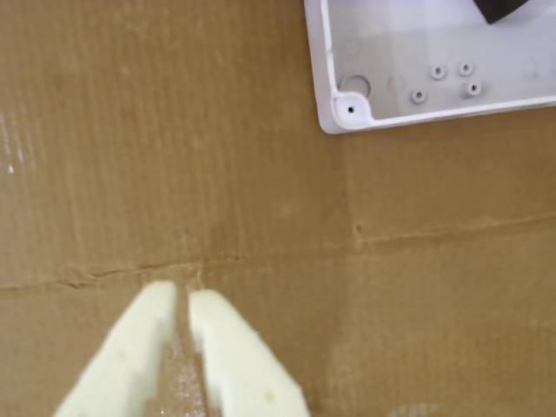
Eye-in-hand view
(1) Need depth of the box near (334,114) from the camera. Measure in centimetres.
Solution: ~21.5 cm.
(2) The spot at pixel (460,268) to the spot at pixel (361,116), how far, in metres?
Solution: ~0.067 m.
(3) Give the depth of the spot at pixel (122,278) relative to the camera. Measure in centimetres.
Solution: ~24.3 cm.
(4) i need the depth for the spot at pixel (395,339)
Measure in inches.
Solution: ~9.7 in.
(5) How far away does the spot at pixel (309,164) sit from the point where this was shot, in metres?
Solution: ~0.247 m.
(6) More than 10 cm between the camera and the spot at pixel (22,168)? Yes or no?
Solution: Yes.
